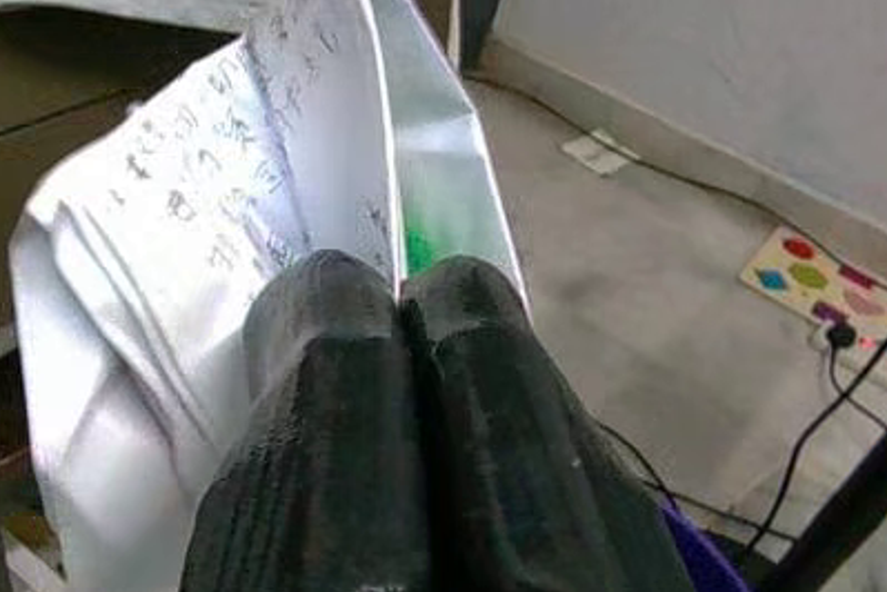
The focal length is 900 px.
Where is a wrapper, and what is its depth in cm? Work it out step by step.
Position in the image: (243, 203)
Opposite edges: (30, 434), (466, 94)
Size in the image = √((466 − 30)² + (434 − 94)²) = 553 px
Real size ≈ 7.8 cm
Depth = focal length × real size ÷ size in the image = 900 × 7.8 ÷ 553 = 12.7 cm
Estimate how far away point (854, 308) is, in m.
1.33
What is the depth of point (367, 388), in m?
0.07
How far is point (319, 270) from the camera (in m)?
0.10
